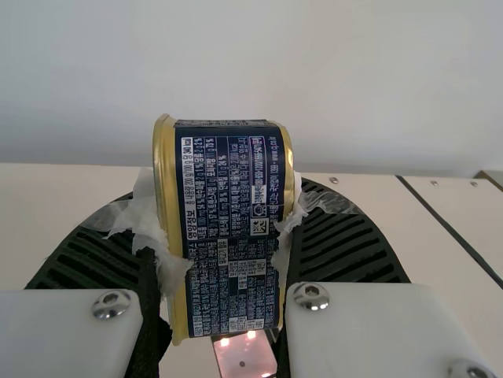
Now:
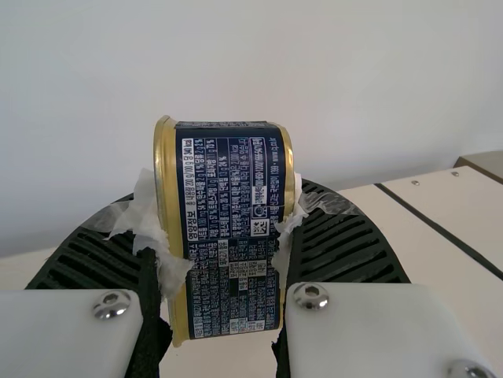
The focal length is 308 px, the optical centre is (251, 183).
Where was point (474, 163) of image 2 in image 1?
[492, 178]
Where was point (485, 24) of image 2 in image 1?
out of view
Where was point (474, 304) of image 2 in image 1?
[468, 297]
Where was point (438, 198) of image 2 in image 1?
[454, 202]
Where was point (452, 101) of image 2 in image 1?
[489, 112]
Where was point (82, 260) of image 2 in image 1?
on the gripper
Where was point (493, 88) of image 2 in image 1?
out of view
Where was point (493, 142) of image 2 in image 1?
out of view
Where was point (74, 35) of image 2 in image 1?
out of view
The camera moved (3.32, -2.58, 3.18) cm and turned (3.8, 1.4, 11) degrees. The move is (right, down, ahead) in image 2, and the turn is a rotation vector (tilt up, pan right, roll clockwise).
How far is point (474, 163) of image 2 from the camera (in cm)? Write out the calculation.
In image 1: (492, 178)
Lens distortion: small
Without the rotation = (492, 178) rotated by (-3.8, -1.4, -11) degrees = (476, 154)
Parallax in y = 154 - 163 = -9 px, too small to triangulate
Depth ≈ 67.9 cm
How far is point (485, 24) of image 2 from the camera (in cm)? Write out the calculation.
In image 1: out of view, so can't triangulate
Depth ≈ 50.2 cm
